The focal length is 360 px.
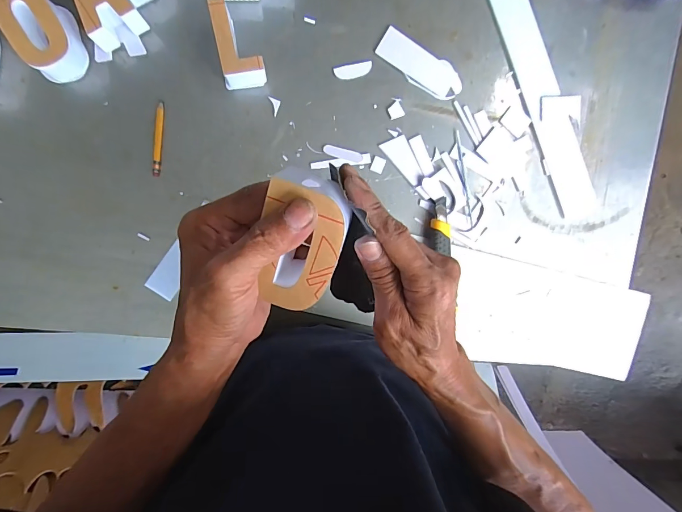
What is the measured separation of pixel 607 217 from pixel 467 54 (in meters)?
0.310

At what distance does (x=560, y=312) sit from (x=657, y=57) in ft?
1.260

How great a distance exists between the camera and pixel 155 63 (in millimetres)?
454

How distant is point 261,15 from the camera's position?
45.7cm

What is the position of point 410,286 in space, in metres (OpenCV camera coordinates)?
(0.045, 0.020, 0.235)

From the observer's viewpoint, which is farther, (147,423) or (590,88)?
(590,88)

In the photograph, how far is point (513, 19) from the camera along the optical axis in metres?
0.483

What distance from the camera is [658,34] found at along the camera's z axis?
510 millimetres

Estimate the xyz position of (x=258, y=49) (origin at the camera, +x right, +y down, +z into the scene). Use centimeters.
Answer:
(-10.4, -26.0, 45.8)

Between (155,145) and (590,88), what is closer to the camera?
(155,145)

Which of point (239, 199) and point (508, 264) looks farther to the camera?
point (508, 264)

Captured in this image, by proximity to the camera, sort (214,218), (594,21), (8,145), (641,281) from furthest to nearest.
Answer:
(641,281)
(594,21)
(8,145)
(214,218)

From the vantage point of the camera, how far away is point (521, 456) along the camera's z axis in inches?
11.74

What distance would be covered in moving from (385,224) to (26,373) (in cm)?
139.4

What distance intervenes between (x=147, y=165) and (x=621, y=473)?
173.6cm

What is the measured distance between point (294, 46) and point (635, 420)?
6.170 feet

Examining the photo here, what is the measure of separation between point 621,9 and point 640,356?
1504 millimetres

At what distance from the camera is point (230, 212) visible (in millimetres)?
242

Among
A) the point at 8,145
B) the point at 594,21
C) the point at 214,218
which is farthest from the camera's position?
the point at 594,21

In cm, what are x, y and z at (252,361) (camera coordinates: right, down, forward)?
(-8.0, 9.6, 33.2)

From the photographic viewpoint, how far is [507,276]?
0.528 m

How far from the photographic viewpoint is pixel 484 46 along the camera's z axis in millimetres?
487

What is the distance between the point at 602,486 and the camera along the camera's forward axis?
134.5 centimetres
